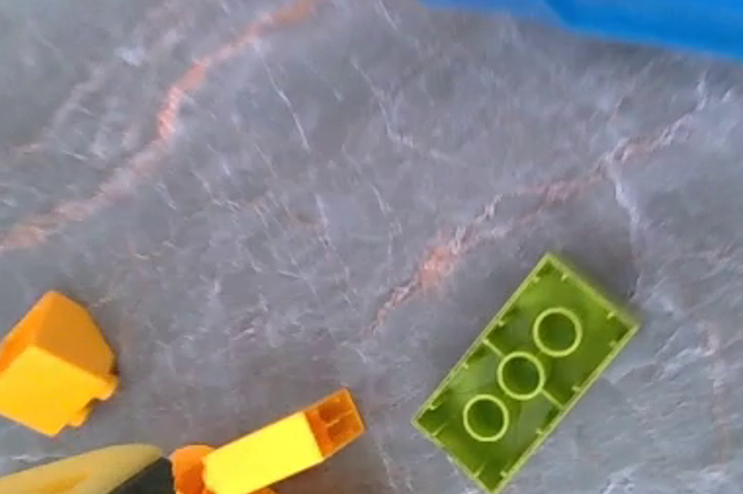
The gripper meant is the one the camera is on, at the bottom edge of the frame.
How far laterally do the gripper fingers have to travel to be aligned with the small orange wedge at column 45, row 360? Around 5.4 inches to the left.
Estimate the camera's range to the small orange wedge at column 45, row 360. Around 9.9 inches.
how far ahead along the gripper direction is the upside-down green brick at column 526, row 368 4.2 inches forward.
Does the upside-down green brick at column 526, row 368 lie left or right of the jaws? That's right.
